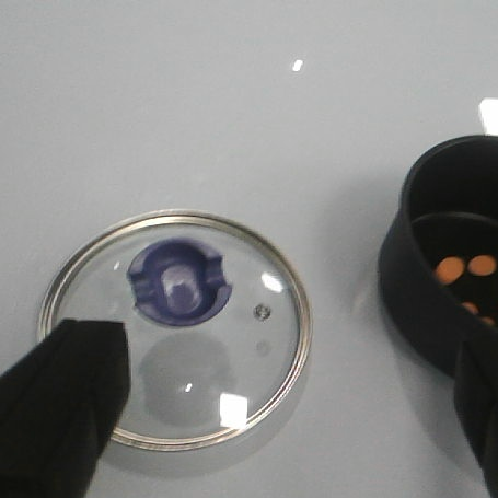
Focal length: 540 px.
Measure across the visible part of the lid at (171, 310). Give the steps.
Actual size ≈ 16.7 cm
Endpoints: (112, 229), (254, 424)
Size in the image = √((254 − 112)² + (424 − 229)²) = 241 px
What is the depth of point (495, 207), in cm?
41.7
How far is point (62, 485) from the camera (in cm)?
7.9
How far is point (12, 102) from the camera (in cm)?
42.9
